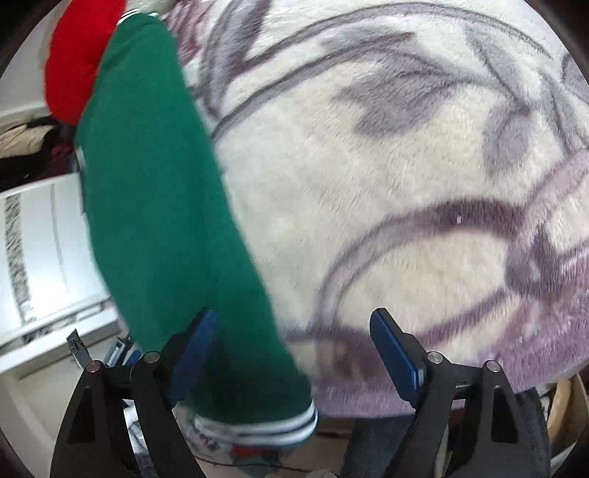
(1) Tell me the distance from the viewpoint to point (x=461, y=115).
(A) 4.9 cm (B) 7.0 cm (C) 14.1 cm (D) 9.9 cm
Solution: C
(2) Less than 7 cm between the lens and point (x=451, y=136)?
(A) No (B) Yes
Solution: A
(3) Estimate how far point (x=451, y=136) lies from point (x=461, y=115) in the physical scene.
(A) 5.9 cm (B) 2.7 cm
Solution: B
